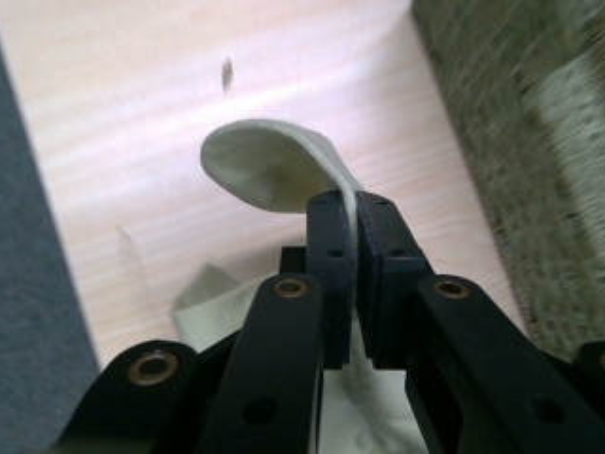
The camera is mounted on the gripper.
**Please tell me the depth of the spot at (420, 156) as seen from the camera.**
9 inches.

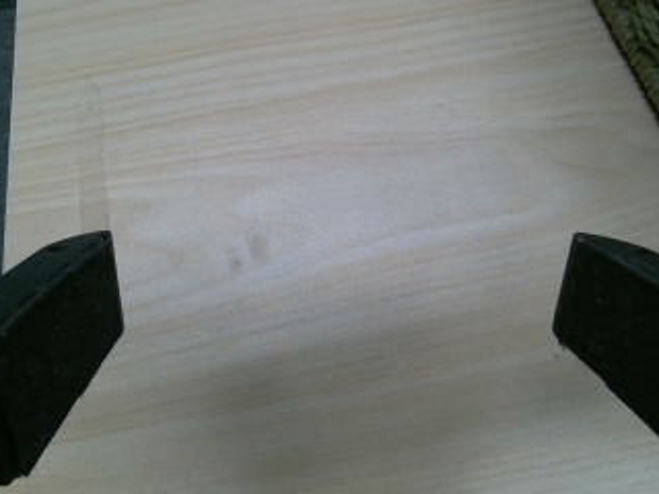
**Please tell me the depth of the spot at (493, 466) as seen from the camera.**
5 inches.

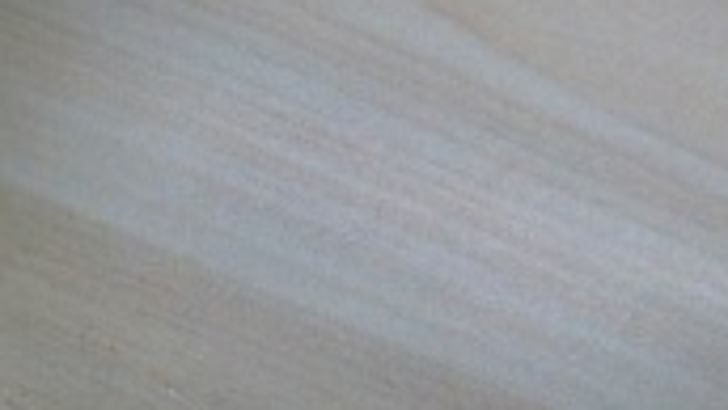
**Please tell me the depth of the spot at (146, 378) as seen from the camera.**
5 inches.

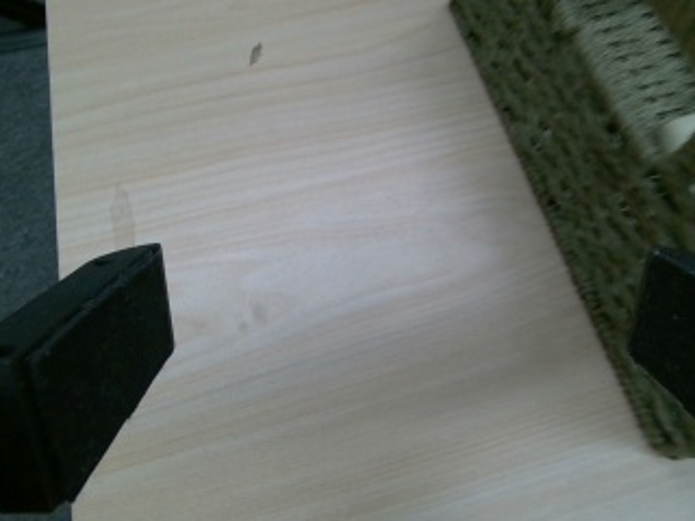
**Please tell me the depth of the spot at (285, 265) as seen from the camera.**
8 inches.

